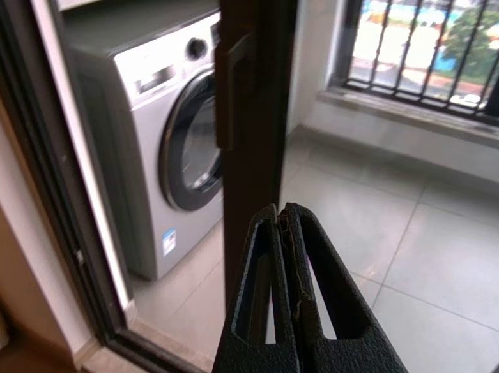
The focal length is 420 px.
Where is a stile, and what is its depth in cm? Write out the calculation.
Location: (253, 141)
Opposite edges: (221, 152), (283, 157)
Size in pixels = √((283 − 221)² + (157 − 152)²) = 62 px
Real size ≈ 8.5 cm
Depth = focal length × real size / size in pixels = 420 × 8.5 / 62 = 57.6 cm
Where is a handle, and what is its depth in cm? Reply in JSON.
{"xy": [229, 95], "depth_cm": 50.6}
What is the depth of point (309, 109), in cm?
226.8
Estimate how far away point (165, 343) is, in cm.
137.9
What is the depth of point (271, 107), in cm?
51.5
